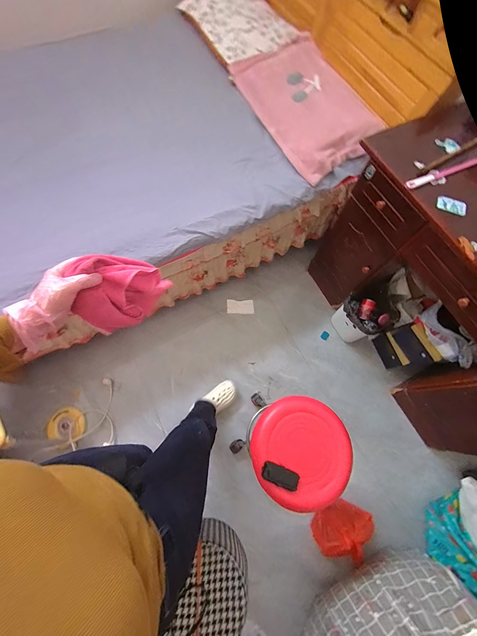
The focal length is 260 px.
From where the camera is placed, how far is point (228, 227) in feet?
3.55

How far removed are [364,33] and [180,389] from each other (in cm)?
190.0

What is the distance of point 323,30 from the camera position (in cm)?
131.0

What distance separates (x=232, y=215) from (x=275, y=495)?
1006 mm

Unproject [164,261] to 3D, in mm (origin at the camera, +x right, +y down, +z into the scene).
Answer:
(-298, -229, 1042)

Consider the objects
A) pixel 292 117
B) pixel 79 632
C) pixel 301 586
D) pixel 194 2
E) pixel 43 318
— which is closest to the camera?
pixel 79 632

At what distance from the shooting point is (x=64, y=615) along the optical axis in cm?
18.6

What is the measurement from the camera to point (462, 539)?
0.99 meters

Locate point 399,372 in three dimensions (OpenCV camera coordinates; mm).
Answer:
(857, 293, 1377)

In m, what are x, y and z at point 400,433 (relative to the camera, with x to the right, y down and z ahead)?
(0.823, 0.591, 1.317)

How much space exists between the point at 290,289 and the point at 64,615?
1467 millimetres

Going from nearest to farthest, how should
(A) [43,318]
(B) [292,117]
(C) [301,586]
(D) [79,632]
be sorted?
(D) [79,632]
(A) [43,318]
(C) [301,586]
(B) [292,117]

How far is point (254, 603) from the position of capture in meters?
1.04

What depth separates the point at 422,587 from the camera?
845 millimetres

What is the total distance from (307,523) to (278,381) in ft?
2.01

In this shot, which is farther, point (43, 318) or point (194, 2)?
point (194, 2)

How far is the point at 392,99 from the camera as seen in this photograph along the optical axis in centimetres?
125.9

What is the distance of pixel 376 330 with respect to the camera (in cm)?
122.1

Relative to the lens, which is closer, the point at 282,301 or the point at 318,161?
the point at 318,161

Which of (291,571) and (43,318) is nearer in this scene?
(43,318)

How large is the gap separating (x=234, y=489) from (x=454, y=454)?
3.464ft

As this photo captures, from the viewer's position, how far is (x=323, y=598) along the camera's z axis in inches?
41.13

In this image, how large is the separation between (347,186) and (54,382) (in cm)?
169.0
